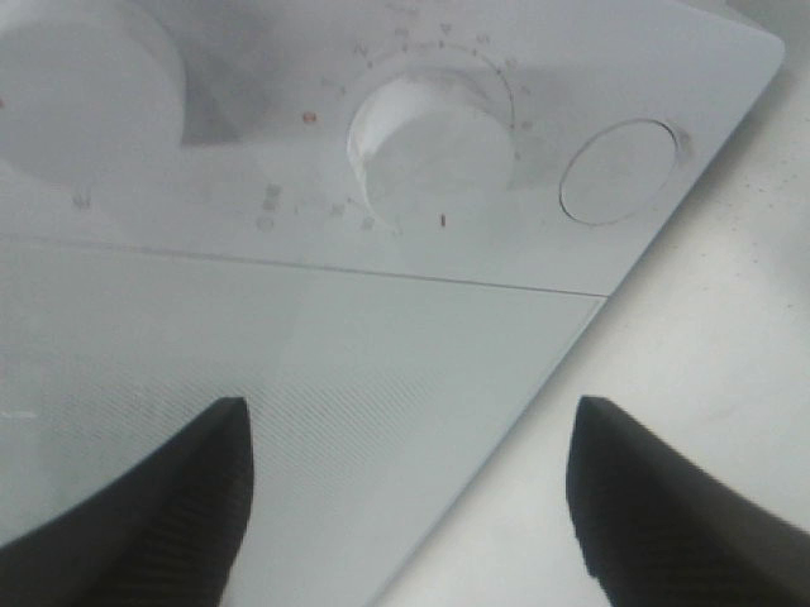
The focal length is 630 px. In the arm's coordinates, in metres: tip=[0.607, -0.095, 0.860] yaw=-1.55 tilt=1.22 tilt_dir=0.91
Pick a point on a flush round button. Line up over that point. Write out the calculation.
Flush round button: pixel (616, 173)
Where the gripper would land: (805, 446)
Gap right in the image ≈ -0.011 m
Gap up in the image ≈ 0.075 m
Image right, in the arm's axes = (cos(yaw), sin(yaw)) = (cos(-1.55), sin(-1.55)) = (0.021, -1.000)
Image up, in the arm's axes = (-sin(yaw), cos(yaw)) = (1.000, 0.021)
Move = gap right · image right + gap up · image up = -0.011 · (0.021, -1.000) + 0.075 · (1.000, 0.021) = (0.075, 0.013) m
Goal = tip + move = (0.607, -0.095) + (0.075, 0.013) = (0.682, -0.082) m
Length of the move = √(0.075² + 0.013²) = 0.076 m
Lined up already (within 0.02 m)? 0.076 ≥ 0.02, so no
